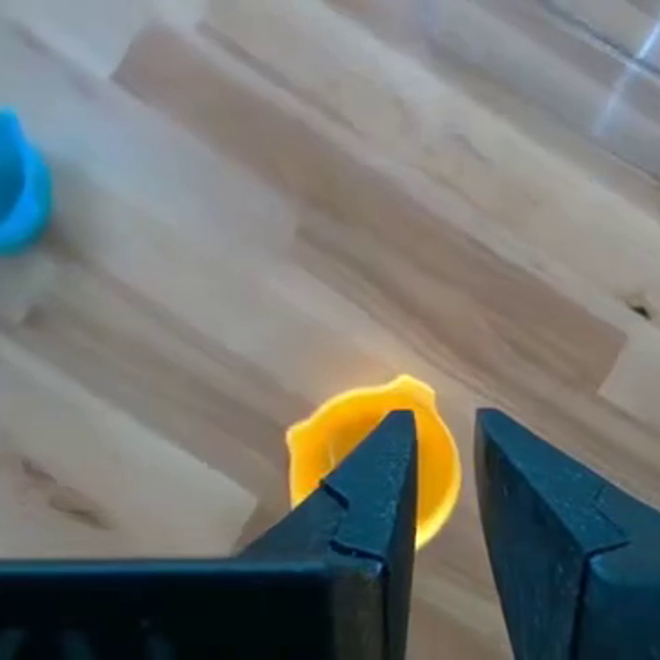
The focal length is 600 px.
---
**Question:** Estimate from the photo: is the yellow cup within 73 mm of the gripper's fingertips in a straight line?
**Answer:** no

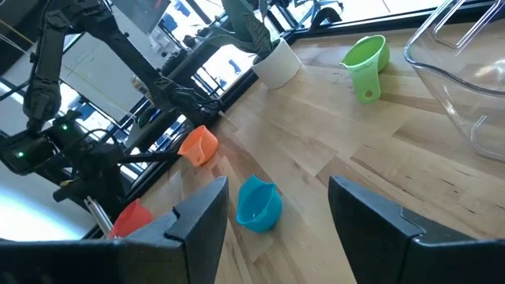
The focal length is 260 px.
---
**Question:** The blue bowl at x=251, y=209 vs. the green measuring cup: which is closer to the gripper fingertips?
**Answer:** the blue bowl

